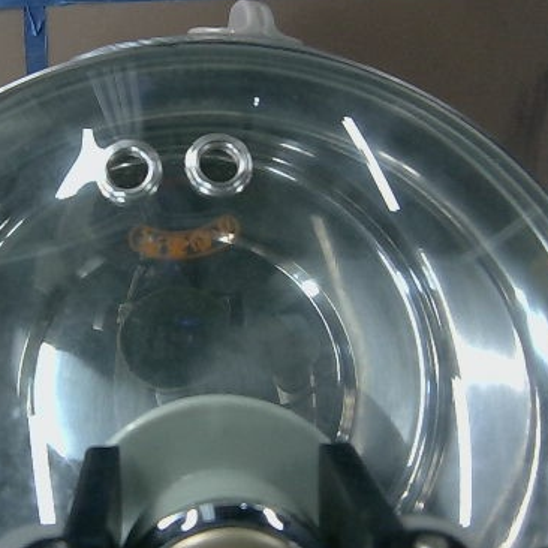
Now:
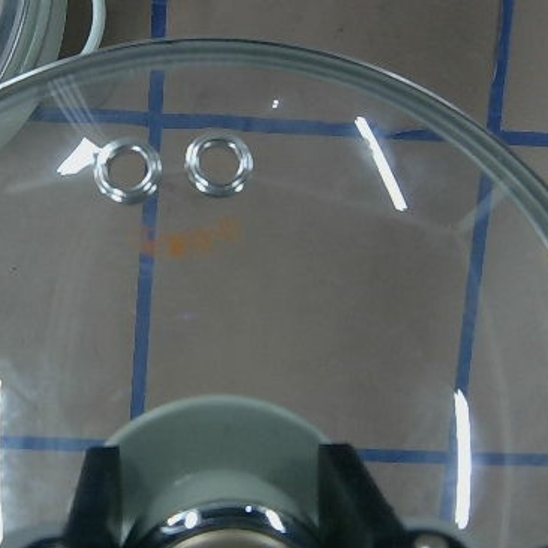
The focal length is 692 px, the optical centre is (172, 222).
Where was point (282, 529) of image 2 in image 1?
moved
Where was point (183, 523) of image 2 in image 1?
moved
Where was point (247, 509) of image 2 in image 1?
moved
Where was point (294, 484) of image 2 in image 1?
moved
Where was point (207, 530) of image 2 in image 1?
moved
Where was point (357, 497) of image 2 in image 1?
on the gripper
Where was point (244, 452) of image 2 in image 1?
moved
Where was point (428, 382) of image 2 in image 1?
out of view
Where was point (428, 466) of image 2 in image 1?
out of view
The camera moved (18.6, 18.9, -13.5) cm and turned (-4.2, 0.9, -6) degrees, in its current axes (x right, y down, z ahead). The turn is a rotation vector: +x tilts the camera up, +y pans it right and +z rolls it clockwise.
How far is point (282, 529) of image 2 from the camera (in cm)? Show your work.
In image 1: it moved, so can't triangulate
Depth by eye: about 13.0 cm
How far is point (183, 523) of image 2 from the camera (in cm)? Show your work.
In image 1: it moved, so can't triangulate
Depth by eye: about 13.1 cm
